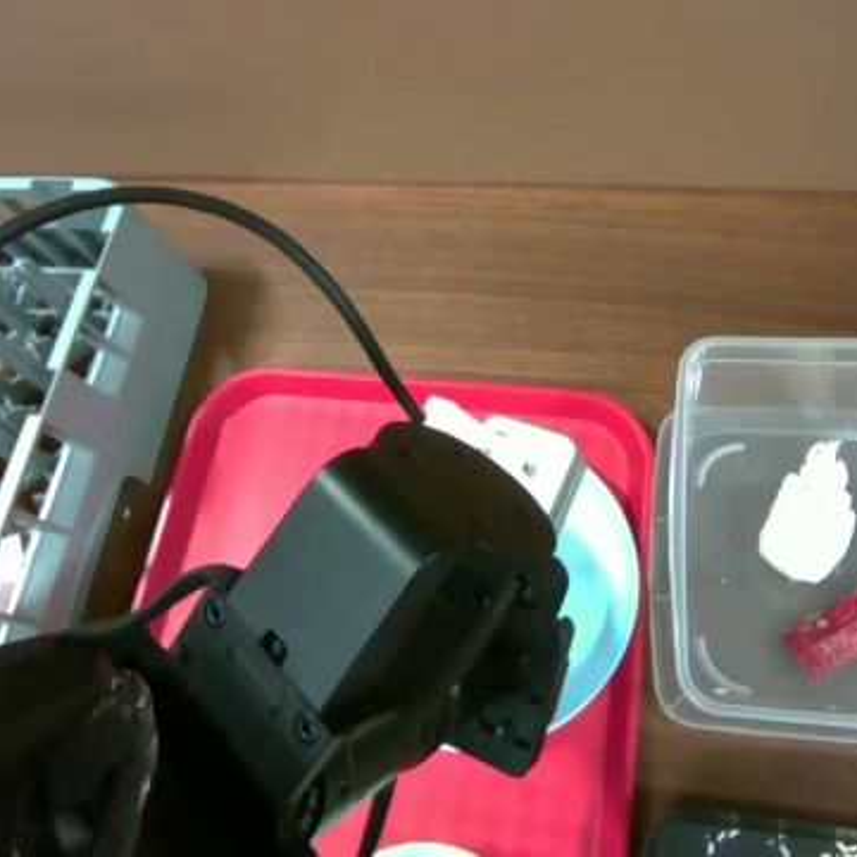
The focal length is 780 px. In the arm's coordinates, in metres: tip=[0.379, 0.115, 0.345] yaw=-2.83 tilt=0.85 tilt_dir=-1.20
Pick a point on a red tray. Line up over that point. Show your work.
Red tray: pixel (555, 812)
Where the gripper would land: (569, 759)
Offset right in the picture ≈ -0.007 m
Offset up in the picture ≈ -0.026 m
Picture right, in the arm's axes = (cos(yaw), sin(yaw)) = (cos(-2.83), sin(-2.83)) = (-0.952, -0.307)
Picture up, in the arm's axes = (-sin(yaw), cos(yaw)) = (0.307, -0.952)
Move = offset right * picture right + offset up * picture up = -0.007 * (-0.952, -0.307) + (-0.026) * (0.307, -0.952) = (-0.001, 0.027) m
Target = tip + move = (0.379, 0.115) + (-0.001, 0.027) = (0.378, 0.142) m
Distance to move = sqrt((-0.001)^2 + 0.027^2) = 0.027 m
Lined up already (within 0.02 m)? 0.027 >= 0.02, so no
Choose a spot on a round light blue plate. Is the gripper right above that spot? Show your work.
Round light blue plate: pixel (596, 546)
Where the gripper would land: (569, 759)
Offset right in the picture ≈ 0.017 m
Offset up in the picture ≈ 0.114 m
Picture right, in the arm's axes = (cos(yaw), sin(yaw)) = (cos(-2.83), sin(-2.83)) = (-0.952, -0.307)
Picture up, in the arm's axes = (-sin(yaw), cos(yaw)) = (0.307, -0.952)
Move = offset right * picture right + offset up * picture up = 0.017 * (-0.952, -0.307) + 0.114 * (0.307, -0.952) = (0.019, -0.114) m
Target = tip + move = (0.379, 0.115) + (0.019, -0.114) = (0.398, 0.001) m
Distance to move = sqrt(0.019^2 + (-0.114)^2) = 0.116 m
Lined up (within 0.02 m)? 0.116 >= 0.02, so no
